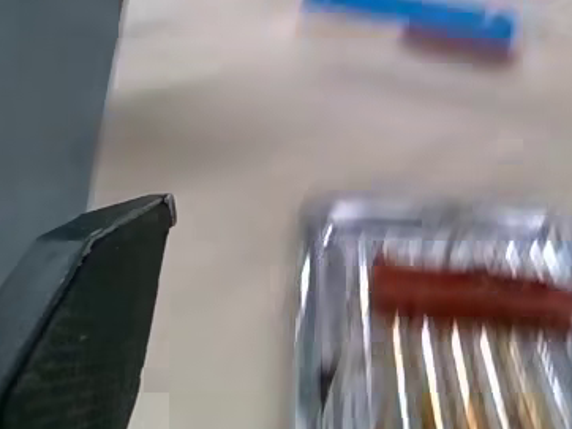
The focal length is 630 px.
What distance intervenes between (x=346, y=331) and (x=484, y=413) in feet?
0.215

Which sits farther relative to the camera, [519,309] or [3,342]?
[519,309]

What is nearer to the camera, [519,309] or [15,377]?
[15,377]

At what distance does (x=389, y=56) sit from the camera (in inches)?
19.16

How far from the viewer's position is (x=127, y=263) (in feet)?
0.283

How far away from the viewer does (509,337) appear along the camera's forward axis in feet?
0.878

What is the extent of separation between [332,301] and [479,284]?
2.59 inches

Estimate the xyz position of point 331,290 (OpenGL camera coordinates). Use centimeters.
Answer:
(2.1, -3.4, -29.0)

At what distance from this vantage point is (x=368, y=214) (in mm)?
314

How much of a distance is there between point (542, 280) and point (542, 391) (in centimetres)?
4.9

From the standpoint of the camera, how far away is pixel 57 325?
0.067 meters

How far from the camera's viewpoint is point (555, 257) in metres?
0.300

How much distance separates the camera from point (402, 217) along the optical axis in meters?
0.315

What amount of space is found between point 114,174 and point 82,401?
0.303m

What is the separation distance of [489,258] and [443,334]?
5.5cm

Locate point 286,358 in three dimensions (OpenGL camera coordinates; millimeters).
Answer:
(1, -59, -266)

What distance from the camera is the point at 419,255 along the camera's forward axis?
303 mm

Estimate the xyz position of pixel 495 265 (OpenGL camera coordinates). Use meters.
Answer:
(0.102, -0.025, -0.300)

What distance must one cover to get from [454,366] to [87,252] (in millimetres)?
214

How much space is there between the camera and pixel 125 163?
37.4cm
